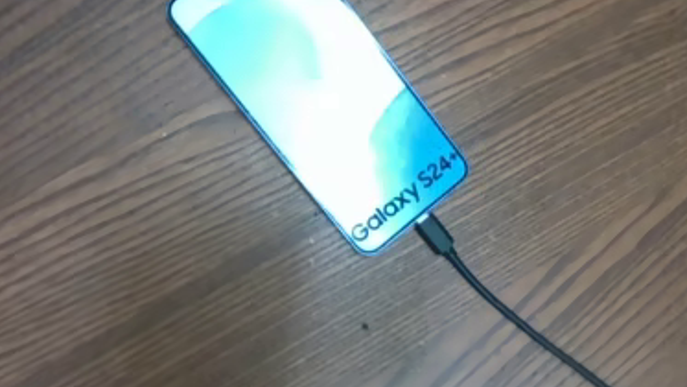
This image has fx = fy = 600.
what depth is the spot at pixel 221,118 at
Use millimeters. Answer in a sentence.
The spot at pixel 221,118 appears at a camera distance of 314 mm.

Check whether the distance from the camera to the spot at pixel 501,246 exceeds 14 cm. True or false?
true

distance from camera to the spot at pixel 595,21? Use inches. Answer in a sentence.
The spot at pixel 595,21 lies at roughly 13.3 in from the camera.

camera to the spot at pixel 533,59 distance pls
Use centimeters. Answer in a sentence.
Looking through the camera, the spot at pixel 533,59 is about 33.3 cm away.

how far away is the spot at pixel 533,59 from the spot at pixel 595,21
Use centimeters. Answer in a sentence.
Taking depth into account, the spot at pixel 595,21 and the spot at pixel 533,59 are 4.7 cm apart.

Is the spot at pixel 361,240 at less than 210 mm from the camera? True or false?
false

